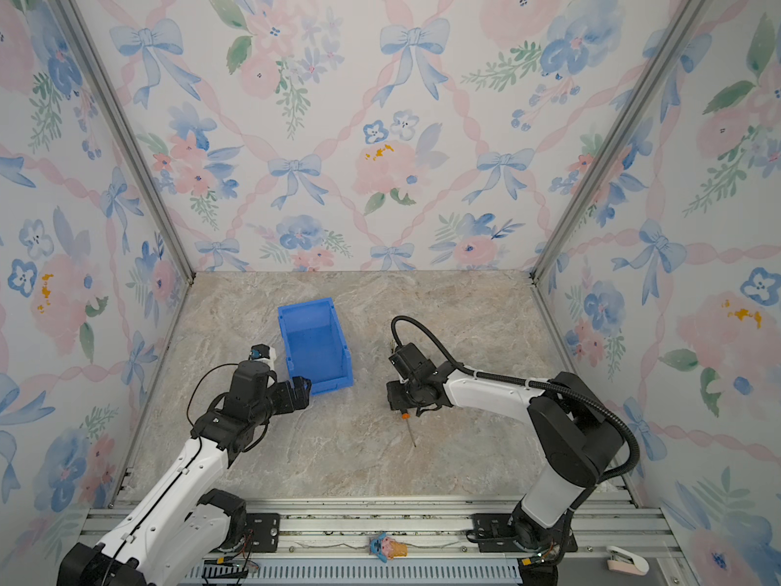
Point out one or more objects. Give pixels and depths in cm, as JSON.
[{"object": "ice cream cone toy", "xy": [386, 548], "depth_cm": 71.1}, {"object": "white pink stapler", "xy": [619, 559], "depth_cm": 70.9}]
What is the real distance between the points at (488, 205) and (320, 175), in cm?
49.0
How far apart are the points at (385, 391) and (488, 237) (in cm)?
59.7
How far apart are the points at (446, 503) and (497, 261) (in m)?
0.778
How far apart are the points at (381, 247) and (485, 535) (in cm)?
81.4
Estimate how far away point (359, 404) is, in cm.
93.8
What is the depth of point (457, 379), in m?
0.642
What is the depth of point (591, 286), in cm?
100.5
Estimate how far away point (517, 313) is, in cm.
112.2
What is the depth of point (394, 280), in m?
1.210
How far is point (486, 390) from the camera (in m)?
0.583
